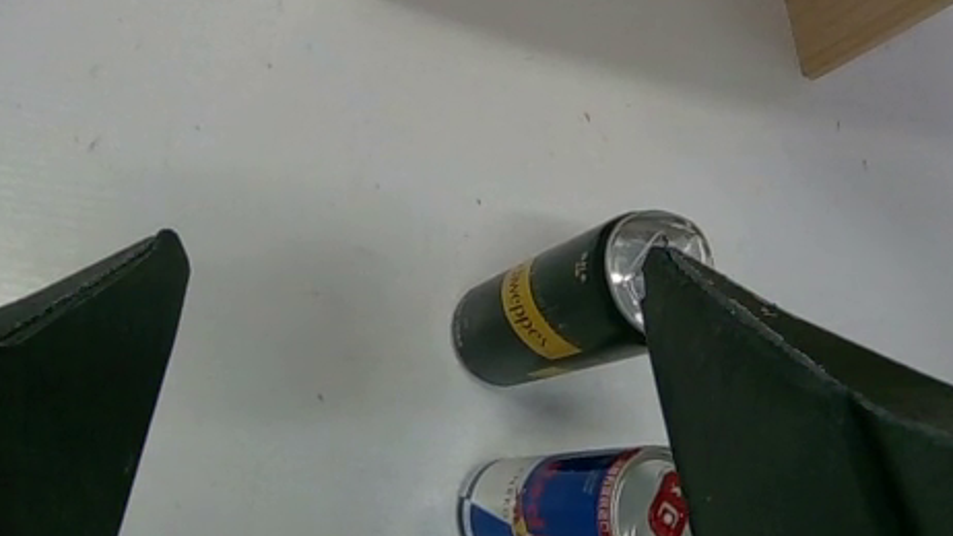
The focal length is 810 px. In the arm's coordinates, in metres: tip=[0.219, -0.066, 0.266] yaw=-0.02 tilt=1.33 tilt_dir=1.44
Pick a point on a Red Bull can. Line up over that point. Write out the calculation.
Red Bull can: pixel (595, 514)
Where the gripper would land: (186, 413)
Gap right in the image ≈ 0.133 m
Gap up in the image ≈ -0.039 m
Image right, in the arm's axes = (cos(yaw), sin(yaw)) = (cos(-0.02), sin(-0.02)) = (1.000, -0.020)
Image up, in the arm's axes = (-sin(yaw), cos(yaw)) = (0.020, 1.000)
Move = gap right × image right + gap up × image up = 0.133 × (1.000, -0.020) + (-0.039) × (0.020, 1.000) = (0.132, -0.042) m
Target = tip + move = (0.219, -0.066) + (0.132, -0.042) = (0.351, -0.108) m
Length of the move = √(0.132² + (-0.042)²) = 0.139 m
Lined up before the move (within 0.02 m)? 0.139 ≥ 0.02, so no
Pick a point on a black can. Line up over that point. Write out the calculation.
Black can: pixel (557, 314)
Where the gripper would land: (186, 413)
Gap right in the image ≈ 0.127 m
Gap up in the image ≈ 0.038 m
Image right, in the arm's axes = (cos(yaw), sin(yaw)) = (cos(-0.02), sin(-0.02)) = (1.000, -0.020)
Image up, in the arm's axes = (-sin(yaw), cos(yaw)) = (0.020, 1.000)
Move = gap right × image right + gap up × image up = 0.127 × (1.000, -0.020) + 0.038 × (0.020, 1.000) = (0.128, 0.035) m
Target = tip + move = (0.219, -0.066) + (0.128, 0.035) = (0.347, -0.031) m
Length of the move = √(0.128² + 0.035²) = 0.133 m
Lined up before the move (within 0.02 m)? 0.133 ≥ 0.02, so no
